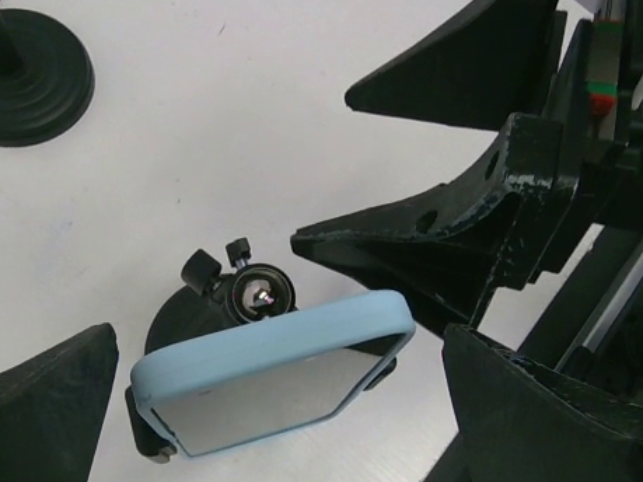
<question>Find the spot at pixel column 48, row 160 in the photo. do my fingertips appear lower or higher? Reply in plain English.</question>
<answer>The fingertips are lower in the photo.</answer>
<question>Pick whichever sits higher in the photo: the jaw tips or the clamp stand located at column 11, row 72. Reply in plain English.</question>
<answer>The clamp stand located at column 11, row 72 is higher in the photo.</answer>
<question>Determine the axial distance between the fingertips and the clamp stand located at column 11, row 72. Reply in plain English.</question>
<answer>Approximately 27.9 cm.</answer>
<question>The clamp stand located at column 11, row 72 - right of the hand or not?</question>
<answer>no</answer>
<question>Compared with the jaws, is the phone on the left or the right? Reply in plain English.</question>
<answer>Left, no doubt.</answer>
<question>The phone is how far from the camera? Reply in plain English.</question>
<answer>Looks like 14.2 cm.</answer>
